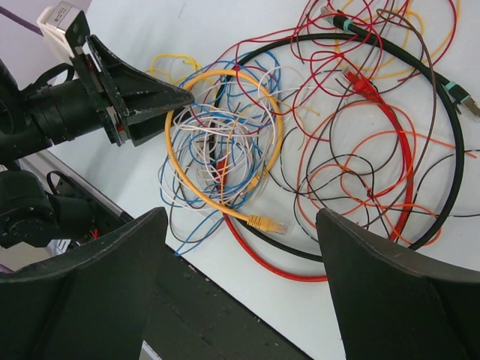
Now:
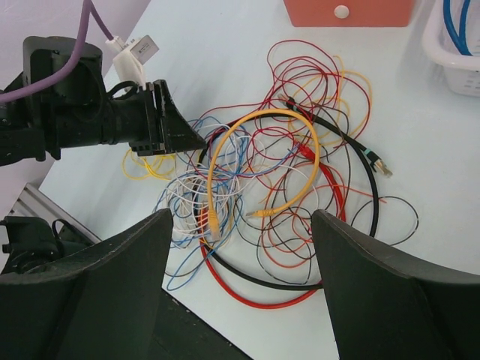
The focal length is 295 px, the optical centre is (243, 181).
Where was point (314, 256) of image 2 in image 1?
[368, 222]
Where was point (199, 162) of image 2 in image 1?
[216, 102]
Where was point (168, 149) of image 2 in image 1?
moved
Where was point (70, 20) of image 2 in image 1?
out of view
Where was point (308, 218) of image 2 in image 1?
[361, 174]
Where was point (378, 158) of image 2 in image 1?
[467, 95]
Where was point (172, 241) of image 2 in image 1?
[186, 197]
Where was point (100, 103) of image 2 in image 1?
moved
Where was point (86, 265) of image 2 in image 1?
on the gripper
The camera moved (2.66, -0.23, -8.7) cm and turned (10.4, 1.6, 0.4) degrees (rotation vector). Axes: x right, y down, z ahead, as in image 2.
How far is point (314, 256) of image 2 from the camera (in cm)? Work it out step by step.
Match in image 1: (368, 222)
Lens distortion: small
With the camera's turn undone = (368, 222) rotated by (-10.4, -1.6, -0.4) degrees = (364, 277)
Shift in x = 364 - 314 = 50 px
Pixels from centre = 364 - 243 = 121 px
Depth = (focal length * move right - pixels from centre * move ahead) / shift = (295 * 2.66 - 121 * (-8.7)) / 50 = (784.7 - (-1052.7)) / 50 = 1837.4 / 50 = 36.7 cm
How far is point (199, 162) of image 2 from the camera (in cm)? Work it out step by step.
Match in image 1: (216, 102)
Lens distortion: small
With the camera's turn undone = (216, 102) rotated by (-10.4, -1.6, -0.4) degrees = (208, 157)
Shift in x = 208 - 199 = 9 px, too small to triangulate
Depth by eye: about 48.8 cm
